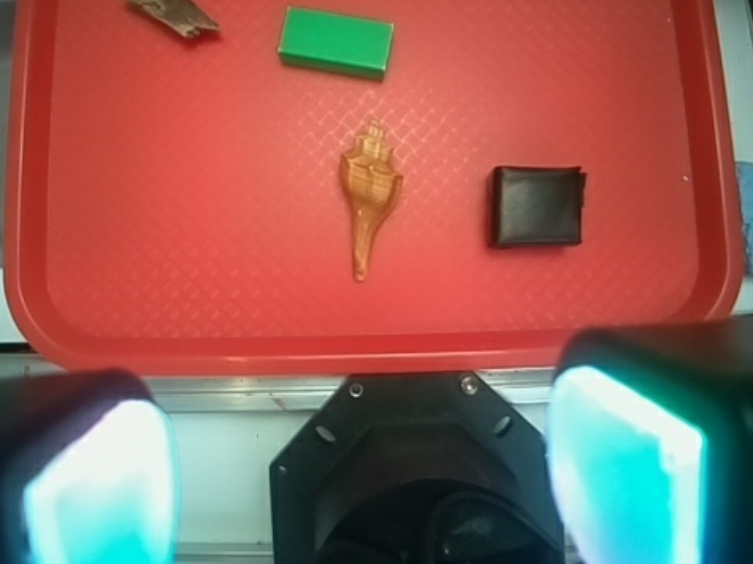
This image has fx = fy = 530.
With scissors working up from the picture's bottom, which of the chip at <172, 7> or the tan seashell do they reach first? Answer: the tan seashell
Moving rightward in the image from the black block at <538, 206>, is the gripper heading away from or toward the tan seashell? Answer: away from
Say someone nudges the black block at <538, 206> straight toward the middle of the picture. Would it slide right or left? Answer: left
After mirroring the image left-to-right, would the chip at <172, 7> sit to the left or right of the tan seashell? Answer: right
If you index the photo as a matrix with rows counted from the top, does the chip at <172, 7> sit in an earlier row than the black block at <538, 206>? Answer: yes
